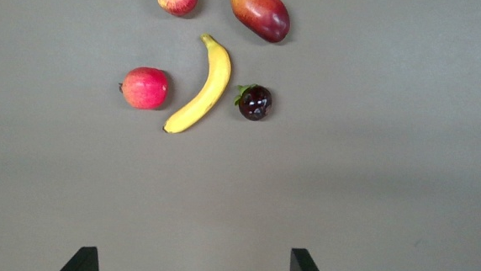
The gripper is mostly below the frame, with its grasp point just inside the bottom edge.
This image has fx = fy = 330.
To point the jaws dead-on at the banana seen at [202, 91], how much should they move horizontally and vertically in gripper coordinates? Move 12 millimetres to the left and 114 millimetres up.
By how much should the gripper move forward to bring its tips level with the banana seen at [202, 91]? The banana seen at [202, 91] is 426 millimetres ahead.
